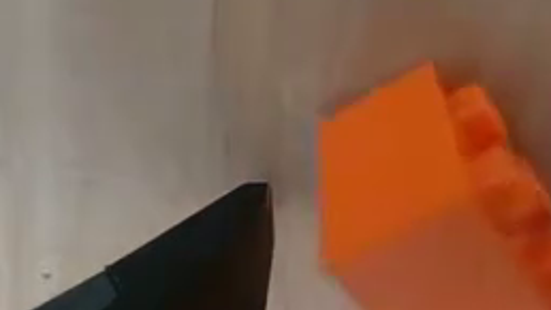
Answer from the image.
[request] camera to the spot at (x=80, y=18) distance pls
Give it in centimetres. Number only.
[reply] 10
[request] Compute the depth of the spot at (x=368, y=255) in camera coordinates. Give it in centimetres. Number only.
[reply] 8
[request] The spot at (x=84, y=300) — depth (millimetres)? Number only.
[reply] 74
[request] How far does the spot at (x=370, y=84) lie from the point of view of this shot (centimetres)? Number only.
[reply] 10
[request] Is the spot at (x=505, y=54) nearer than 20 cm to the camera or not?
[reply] yes
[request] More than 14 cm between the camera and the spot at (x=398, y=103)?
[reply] no
